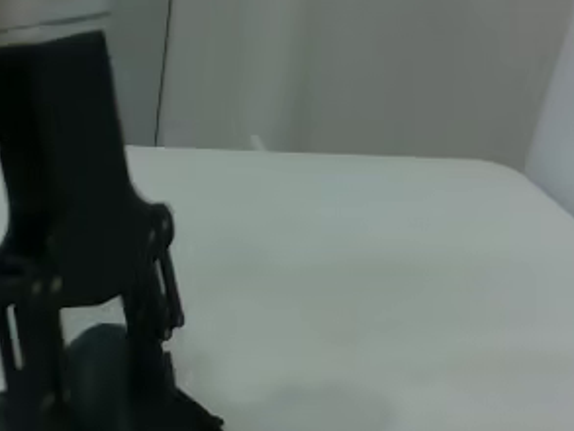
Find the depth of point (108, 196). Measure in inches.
15.8 in
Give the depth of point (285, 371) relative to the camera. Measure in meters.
0.549 m
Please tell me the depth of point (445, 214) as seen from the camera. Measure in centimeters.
76.8 cm
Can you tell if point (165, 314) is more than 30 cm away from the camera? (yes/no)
yes
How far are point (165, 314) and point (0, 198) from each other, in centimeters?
23.0 cm
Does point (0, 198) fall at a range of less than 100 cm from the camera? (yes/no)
yes
